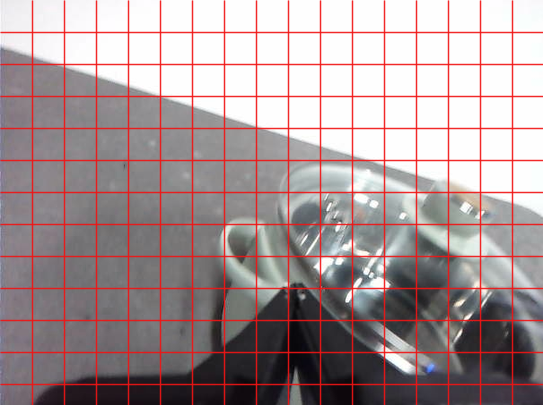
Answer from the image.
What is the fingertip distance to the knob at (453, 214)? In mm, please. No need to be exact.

178 mm

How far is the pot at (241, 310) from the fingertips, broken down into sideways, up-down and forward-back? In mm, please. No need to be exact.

left by 38 mm, then down by 95 mm, then forward by 136 mm

